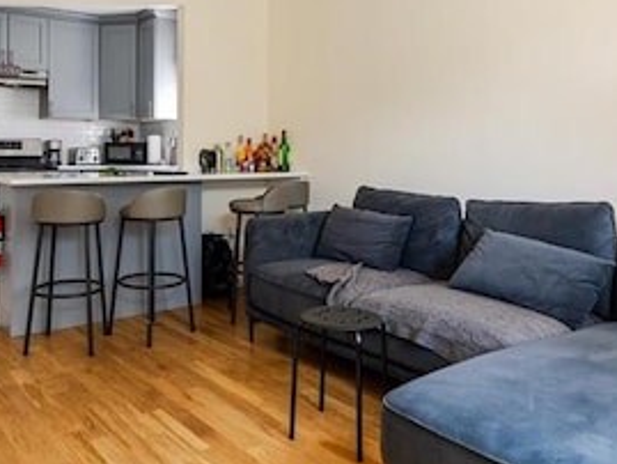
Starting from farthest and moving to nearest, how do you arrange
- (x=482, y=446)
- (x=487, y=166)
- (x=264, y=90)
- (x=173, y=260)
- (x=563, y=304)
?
(x=264, y=90) > (x=173, y=260) > (x=487, y=166) > (x=563, y=304) > (x=482, y=446)

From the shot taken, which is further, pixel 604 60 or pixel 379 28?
pixel 379 28

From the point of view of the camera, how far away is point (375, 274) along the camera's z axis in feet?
10.3

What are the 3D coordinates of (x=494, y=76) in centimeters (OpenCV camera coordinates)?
(97, -84, 334)

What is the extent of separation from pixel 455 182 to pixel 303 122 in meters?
1.38

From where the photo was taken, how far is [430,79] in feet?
12.0

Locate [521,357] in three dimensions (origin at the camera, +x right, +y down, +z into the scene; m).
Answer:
(0.63, 0.36, 2.02)

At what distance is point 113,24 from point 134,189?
8.64 ft

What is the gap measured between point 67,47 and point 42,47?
0.81 feet

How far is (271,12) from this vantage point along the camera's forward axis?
4739 millimetres

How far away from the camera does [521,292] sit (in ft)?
8.61

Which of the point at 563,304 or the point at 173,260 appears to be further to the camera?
the point at 173,260

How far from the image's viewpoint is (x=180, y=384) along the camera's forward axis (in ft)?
9.51

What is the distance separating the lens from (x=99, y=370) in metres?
3.02

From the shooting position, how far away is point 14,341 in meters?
3.38

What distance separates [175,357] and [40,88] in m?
3.51

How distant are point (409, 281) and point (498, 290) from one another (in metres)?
0.49

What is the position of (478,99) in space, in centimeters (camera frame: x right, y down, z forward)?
(91, -73, 343)

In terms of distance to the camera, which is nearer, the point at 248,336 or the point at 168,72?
the point at 248,336

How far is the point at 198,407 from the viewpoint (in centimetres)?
267

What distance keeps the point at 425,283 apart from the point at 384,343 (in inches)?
22.9

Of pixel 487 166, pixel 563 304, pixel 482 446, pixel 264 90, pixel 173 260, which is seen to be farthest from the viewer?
pixel 264 90

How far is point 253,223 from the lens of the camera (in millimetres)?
3471
